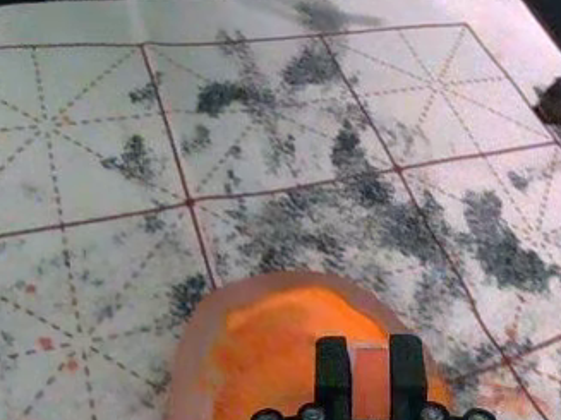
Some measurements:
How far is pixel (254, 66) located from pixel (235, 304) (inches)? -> Roughly 5.7 inches in a straight line.
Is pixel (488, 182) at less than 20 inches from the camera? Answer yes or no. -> Yes
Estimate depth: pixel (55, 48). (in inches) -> It's roughly 12.7 inches from the lens.
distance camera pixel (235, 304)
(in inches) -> Roughly 9.5 inches from the viewpoint.
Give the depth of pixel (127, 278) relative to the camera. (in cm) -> Close to 25.8 centimeters.
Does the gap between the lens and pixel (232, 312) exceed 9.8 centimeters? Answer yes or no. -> Yes
